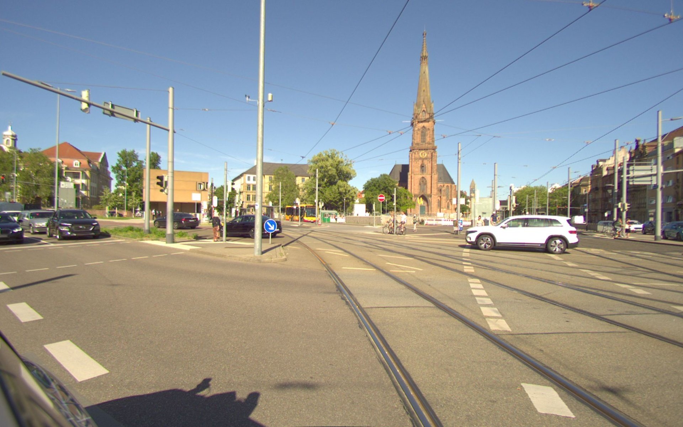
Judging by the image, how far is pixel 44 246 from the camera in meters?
16.3

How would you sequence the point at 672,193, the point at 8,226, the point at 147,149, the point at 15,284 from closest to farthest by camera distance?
the point at 15,284 < the point at 8,226 < the point at 147,149 < the point at 672,193

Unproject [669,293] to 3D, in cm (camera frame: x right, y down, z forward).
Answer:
(647, 152, 689)

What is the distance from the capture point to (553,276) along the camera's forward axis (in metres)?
8.88

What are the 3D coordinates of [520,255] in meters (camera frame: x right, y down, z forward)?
(7.47, 1.69, 14.35)

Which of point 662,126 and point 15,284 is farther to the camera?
point 662,126

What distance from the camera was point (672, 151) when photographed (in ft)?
243

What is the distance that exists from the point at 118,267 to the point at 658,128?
33.4m

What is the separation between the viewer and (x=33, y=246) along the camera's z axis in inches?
640

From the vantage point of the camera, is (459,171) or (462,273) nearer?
(462,273)

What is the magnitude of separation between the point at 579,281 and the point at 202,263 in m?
10.1

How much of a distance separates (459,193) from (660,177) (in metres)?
17.5

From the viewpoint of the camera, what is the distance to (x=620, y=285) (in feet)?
25.2

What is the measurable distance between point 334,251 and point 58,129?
1233 inches

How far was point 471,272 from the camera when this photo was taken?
30.8 ft

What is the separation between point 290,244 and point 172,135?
7.72 metres

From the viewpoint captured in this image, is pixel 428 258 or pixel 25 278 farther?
pixel 428 258

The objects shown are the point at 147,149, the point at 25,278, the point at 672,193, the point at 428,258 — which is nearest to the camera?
the point at 25,278

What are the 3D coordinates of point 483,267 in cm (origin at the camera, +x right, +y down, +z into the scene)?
(437, 160, 1052)

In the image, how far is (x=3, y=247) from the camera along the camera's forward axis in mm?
15981

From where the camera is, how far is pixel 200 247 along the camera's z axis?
52.6ft

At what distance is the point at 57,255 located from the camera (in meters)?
12.9

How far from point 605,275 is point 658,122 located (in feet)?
78.6
